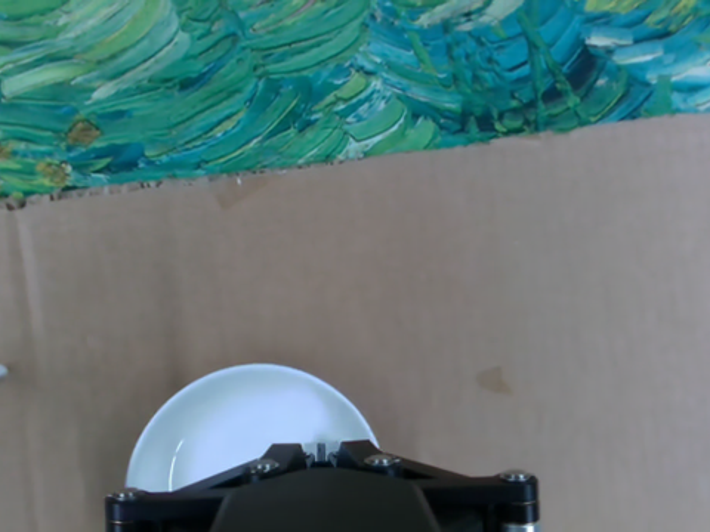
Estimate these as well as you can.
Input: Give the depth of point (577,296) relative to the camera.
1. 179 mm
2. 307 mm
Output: 2
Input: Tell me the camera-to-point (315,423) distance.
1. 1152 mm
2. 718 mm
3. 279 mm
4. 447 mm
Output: 3
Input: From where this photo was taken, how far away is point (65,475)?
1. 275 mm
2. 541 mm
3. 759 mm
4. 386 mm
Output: 1
